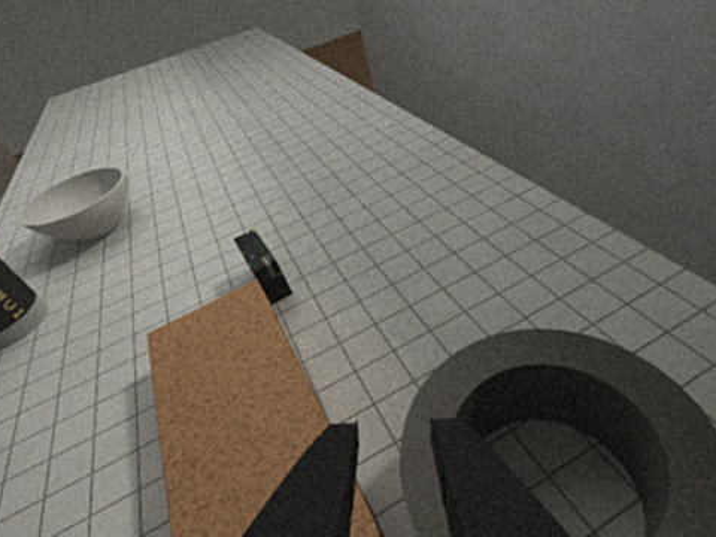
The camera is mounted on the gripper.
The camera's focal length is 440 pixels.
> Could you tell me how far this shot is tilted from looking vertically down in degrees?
50
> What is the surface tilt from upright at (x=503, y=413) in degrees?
0
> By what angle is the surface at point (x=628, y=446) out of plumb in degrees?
0
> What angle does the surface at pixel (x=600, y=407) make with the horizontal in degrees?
90
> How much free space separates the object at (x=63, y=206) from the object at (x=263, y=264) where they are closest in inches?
7
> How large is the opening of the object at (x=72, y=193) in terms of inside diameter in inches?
4
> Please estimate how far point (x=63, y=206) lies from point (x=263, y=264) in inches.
13
